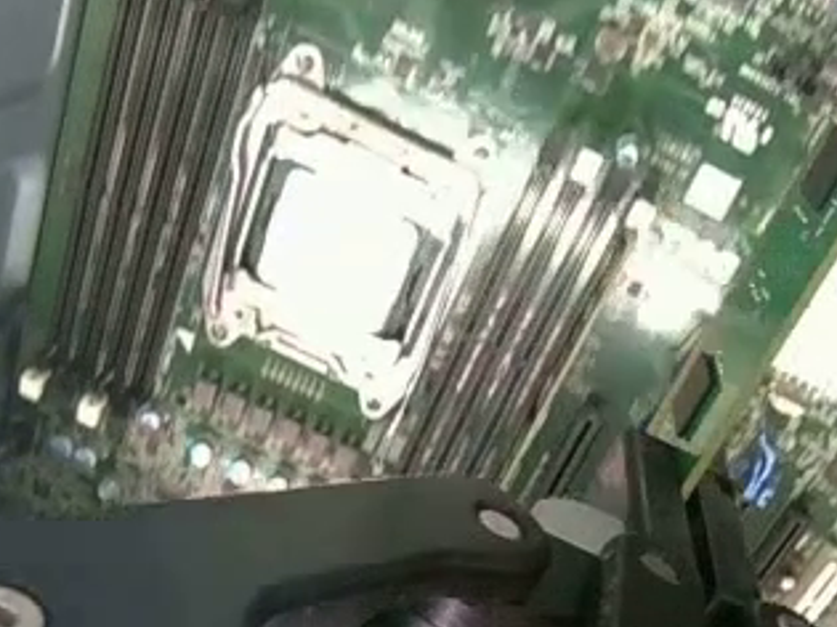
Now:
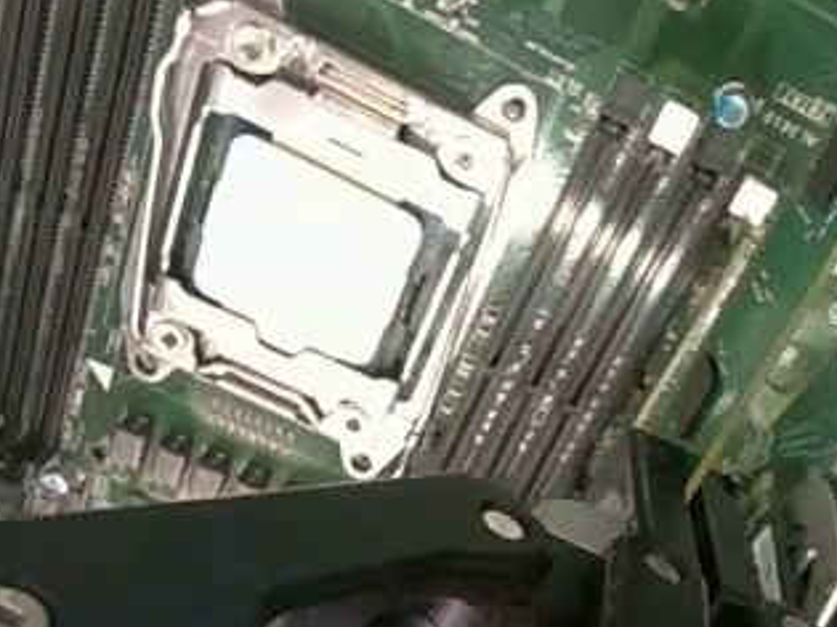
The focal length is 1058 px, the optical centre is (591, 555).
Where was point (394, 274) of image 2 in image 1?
[398, 267]
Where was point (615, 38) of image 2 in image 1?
[548, 108]
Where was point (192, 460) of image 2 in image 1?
[250, 402]
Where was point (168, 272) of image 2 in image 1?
[239, 265]
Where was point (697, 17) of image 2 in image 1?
[602, 94]
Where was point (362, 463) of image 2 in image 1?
[374, 405]
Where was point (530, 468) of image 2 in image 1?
[495, 408]
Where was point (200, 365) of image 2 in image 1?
[259, 332]
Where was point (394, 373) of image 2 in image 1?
[398, 337]
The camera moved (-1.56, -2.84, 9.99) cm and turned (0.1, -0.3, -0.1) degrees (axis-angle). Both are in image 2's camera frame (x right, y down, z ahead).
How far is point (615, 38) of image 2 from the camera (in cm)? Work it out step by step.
Match in image 1: (548, 108)
Lens distortion: small
Without the rotation = (548, 108) rotated by (-0.1, 0.3, 0.1) degrees = (554, 110)
Parallax in y = 110 - 38 = 72 px
Pixels from centre = 110 - 555 = -445 px
Depth = (focal length · move down - pixels from centre · move ahead) / parallax = (1058 · (-2.84) - (-445) · 9.99) / 72 = (-3004.72 - (-4445.55)) / 72 = 1440.83 / 72 = 20.0 cm
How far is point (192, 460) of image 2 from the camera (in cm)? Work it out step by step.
Match in image 1: (250, 402)
Lens distortion: small
Without the rotation = (250, 402) rotated by (-0.1, 0.3, 0.1) degrees = (256, 404)
Parallax in x = 256 - 192 = 64 px
Pixels from centre = 256 - 591 = -335 px
Depth = (focal length · move right - pixels from centre · move ahead) / parallax = (1058 · (-1.56) - (-335) · 9.99) / 64 = (-1650.48 - (-3346.65)) / 64 = 1696.17 / 64 = 26.5 cm
